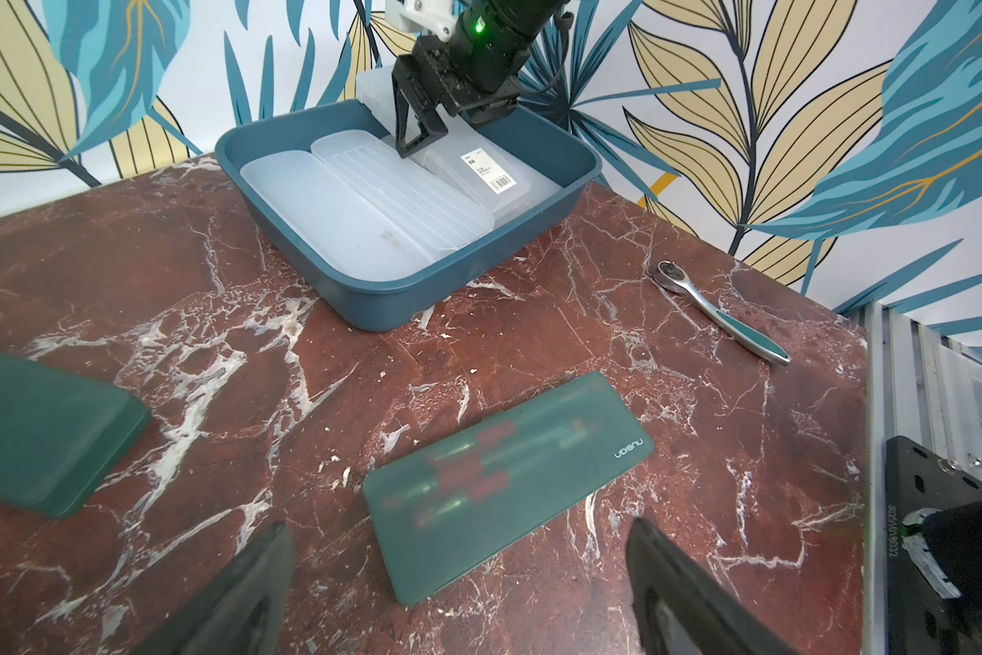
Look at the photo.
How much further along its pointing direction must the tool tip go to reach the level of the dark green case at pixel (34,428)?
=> approx. 4.0 inches
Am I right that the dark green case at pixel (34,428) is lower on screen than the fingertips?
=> no
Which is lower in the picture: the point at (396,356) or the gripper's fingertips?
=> the gripper's fingertips
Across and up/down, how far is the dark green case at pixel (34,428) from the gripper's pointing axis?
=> 9.7 inches left, 2.3 inches down
